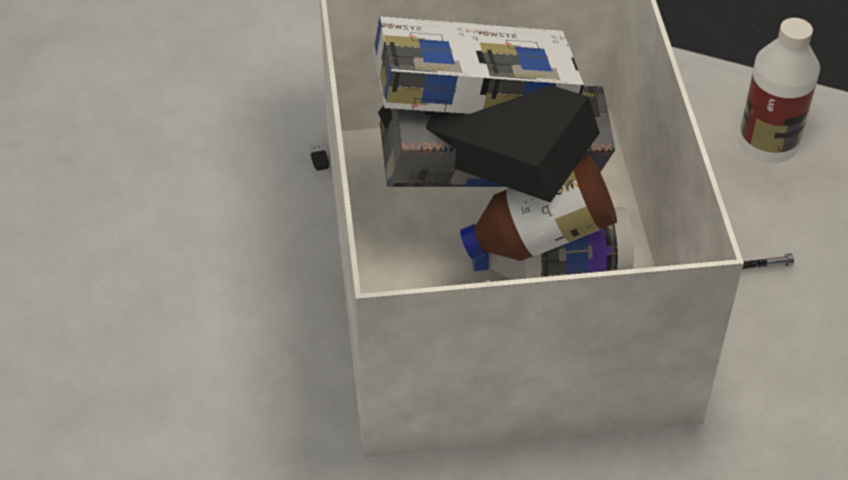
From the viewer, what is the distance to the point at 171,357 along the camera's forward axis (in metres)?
1.387

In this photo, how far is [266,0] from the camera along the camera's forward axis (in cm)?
171.2

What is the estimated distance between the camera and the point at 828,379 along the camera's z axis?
1.373 metres

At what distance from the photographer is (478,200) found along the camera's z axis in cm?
151.0

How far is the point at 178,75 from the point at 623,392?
630 millimetres

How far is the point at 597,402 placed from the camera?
4.251 feet

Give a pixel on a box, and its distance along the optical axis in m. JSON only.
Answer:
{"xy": [467, 64], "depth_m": 1.327}

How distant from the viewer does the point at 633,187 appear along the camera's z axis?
151.6 centimetres

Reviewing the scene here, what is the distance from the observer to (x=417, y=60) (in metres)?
1.318

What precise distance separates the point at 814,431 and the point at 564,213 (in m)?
0.292

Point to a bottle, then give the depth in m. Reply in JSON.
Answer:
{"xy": [780, 95], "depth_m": 1.480}

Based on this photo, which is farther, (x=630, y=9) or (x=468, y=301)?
(x=630, y=9)

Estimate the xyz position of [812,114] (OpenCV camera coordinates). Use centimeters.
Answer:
(40.7, -13.1, 159.6)

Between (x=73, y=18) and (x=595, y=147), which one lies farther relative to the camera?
(x=73, y=18)

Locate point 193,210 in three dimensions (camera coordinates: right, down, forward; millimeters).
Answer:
(-227, -29, 1504)

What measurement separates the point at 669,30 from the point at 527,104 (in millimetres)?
1585

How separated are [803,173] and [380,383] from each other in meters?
0.548

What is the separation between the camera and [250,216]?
149.9 cm
